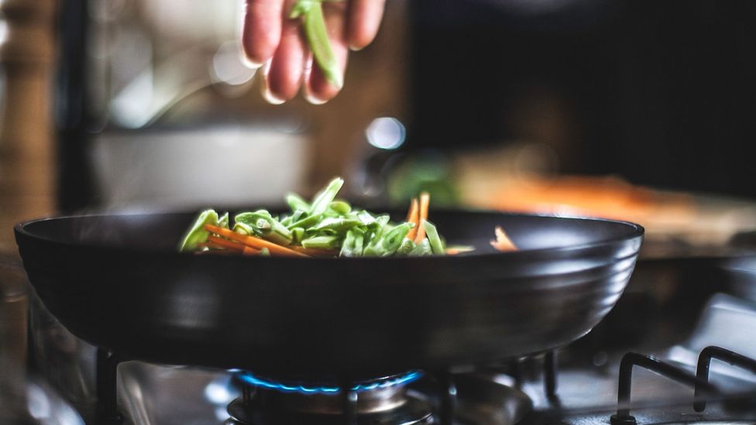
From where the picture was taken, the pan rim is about 43 cm away.
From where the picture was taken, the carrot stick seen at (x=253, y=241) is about 53 cm away.
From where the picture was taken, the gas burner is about 53 cm away.
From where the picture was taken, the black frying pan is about 42 cm away.
